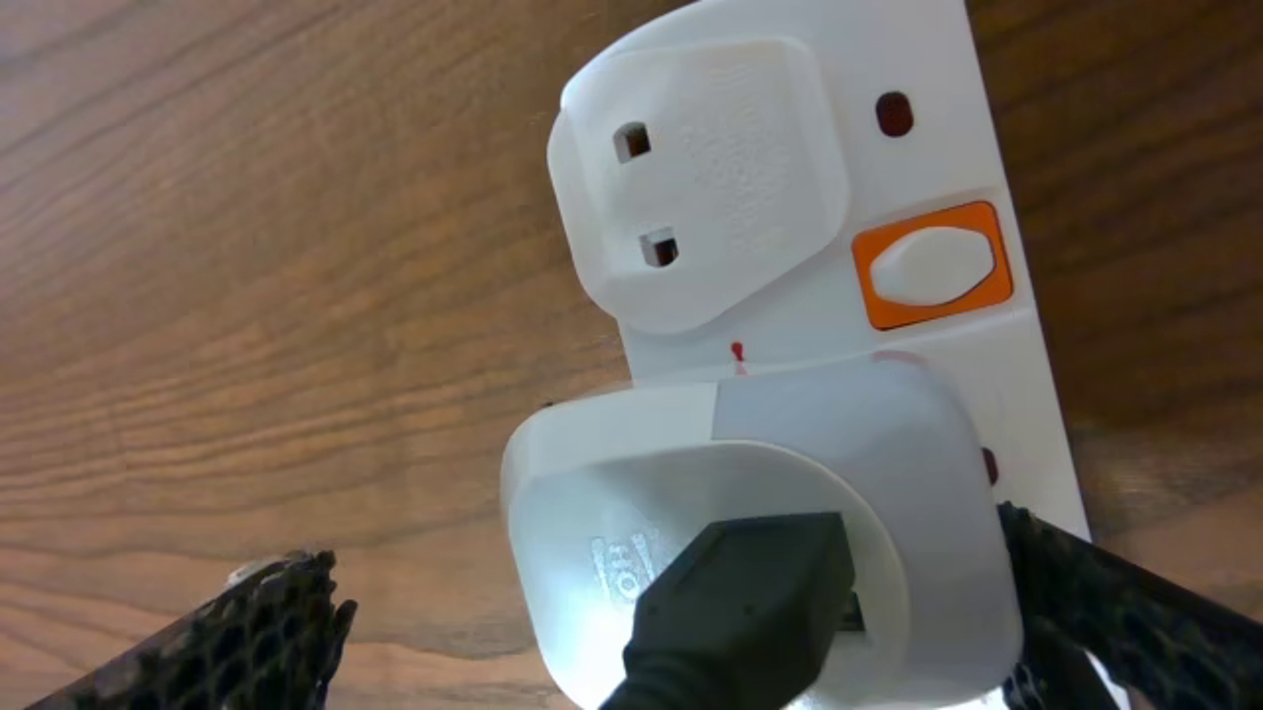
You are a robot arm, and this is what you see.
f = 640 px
What's the z-distance of the white adapter at x=782, y=188 from the camera (cm)?

9.8 centimeters

Estimate the orange rocker switch's real width, not how big it looks in the image. Use cm.

2.1 centimeters

between the black plug and the orange rocker switch which is further from camera

the orange rocker switch

Checking: how far is the orange rocker switch at x=932, y=263 from the white adapter at x=782, y=188 (cm)?

2.5 centimeters

